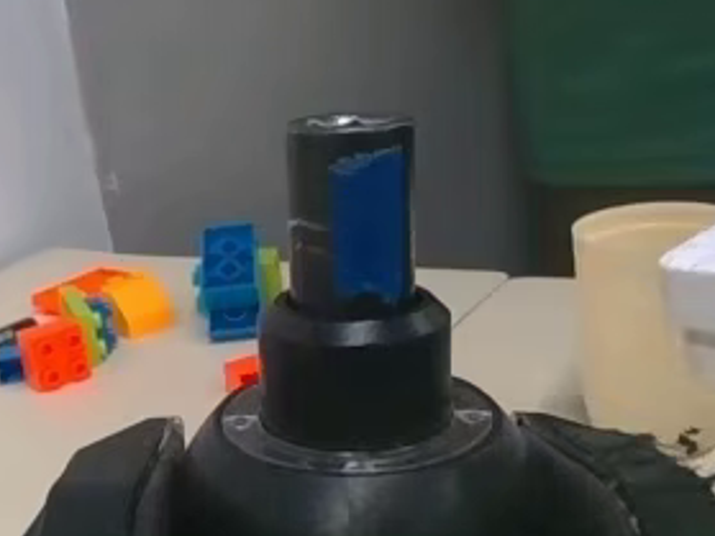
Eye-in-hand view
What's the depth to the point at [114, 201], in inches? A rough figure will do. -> about 36 in
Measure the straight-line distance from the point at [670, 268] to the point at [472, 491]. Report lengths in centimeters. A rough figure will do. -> about 13 cm
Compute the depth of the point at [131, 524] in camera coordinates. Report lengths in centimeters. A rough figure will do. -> about 7 cm
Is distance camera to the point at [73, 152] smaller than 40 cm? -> no
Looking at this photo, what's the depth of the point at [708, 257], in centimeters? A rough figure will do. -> about 19 cm
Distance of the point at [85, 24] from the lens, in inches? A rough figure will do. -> about 34 in
